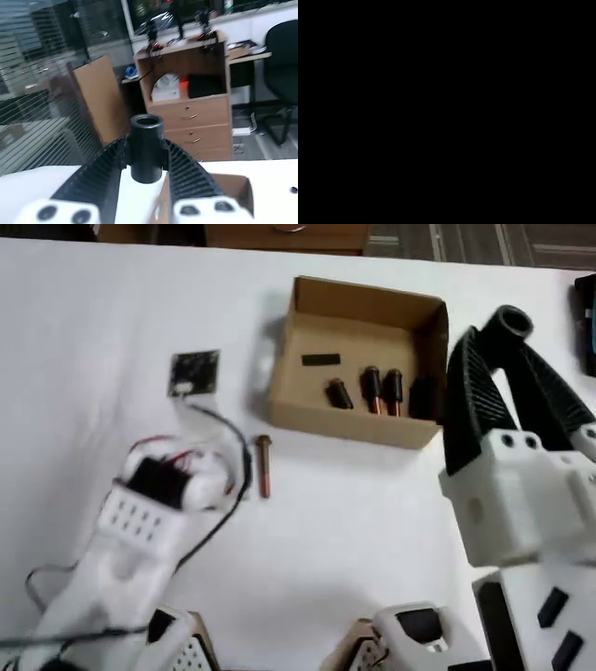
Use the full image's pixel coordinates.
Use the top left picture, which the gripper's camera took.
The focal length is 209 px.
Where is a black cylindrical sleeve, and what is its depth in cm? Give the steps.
Pixel: (146, 140)
Edges: (146, 114), (146, 183)
Size in pixels = 183 − 114 = 69 px
Actual size ≈ 4.6 cm
Depth = focal length × actual size / size in pixels = 209 × 4.6 / 69 = 13.9 cm
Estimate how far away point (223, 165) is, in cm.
63.1
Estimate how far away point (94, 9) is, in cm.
167.9
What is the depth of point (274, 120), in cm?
260.1
